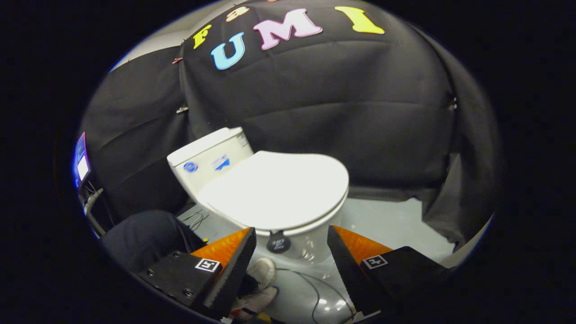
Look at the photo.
Question: Work out how far the surface at (175,202) is from the white ceramic tank near (207,159).
Answer: around 107 centimetres

Question: Between the surface at (329,166) and the surface at (313,114), which is further from where the shot was taken?
Answer: the surface at (313,114)

Question: How much is the distance from the surface at (313,114) to the surface at (221,154)?
Answer: around 47 centimetres

Question: Depth to the surface at (288,122), please.
Answer: around 73 centimetres

Question: I'm trying to figure out if the white ceramic tank near (207,159) or the surface at (175,202) is closer to the camera. Which?
Answer: the white ceramic tank near (207,159)

Question: How far from the camera would you say the surface at (235,135) is?
Answer: around 66 centimetres

Question: the camera and the surface at (221,154) more than 100 centimetres apart? Write 1 for yes and 0 for no.
Answer: 0

Question: Check: the surface at (328,108) nearer than 90 centimetres to camera? Write 1 for yes and 0 for no.
Answer: 1

